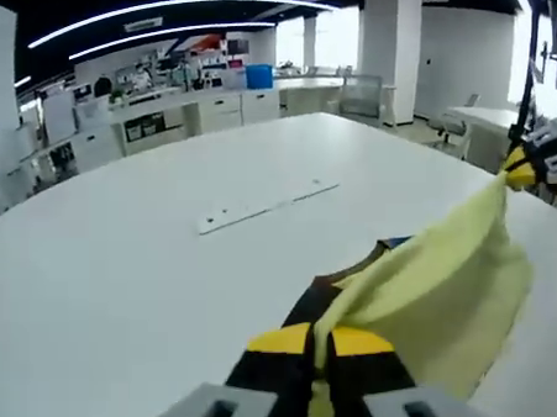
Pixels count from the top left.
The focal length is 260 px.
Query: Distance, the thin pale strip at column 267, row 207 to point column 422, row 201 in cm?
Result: 30.3
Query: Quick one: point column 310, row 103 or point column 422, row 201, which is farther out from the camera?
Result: point column 310, row 103
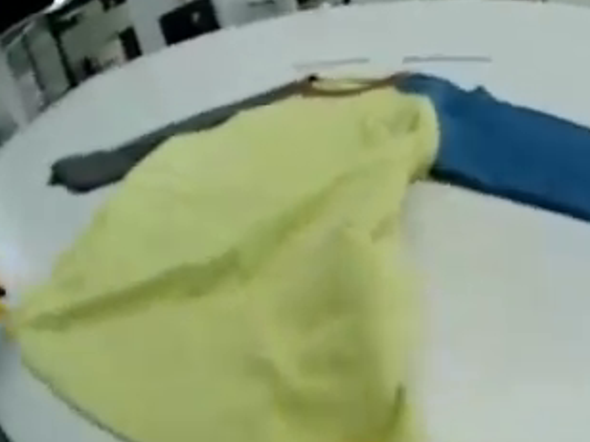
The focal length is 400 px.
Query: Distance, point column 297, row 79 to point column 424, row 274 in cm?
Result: 41.2
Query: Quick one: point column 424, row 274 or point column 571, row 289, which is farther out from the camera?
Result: point column 424, row 274
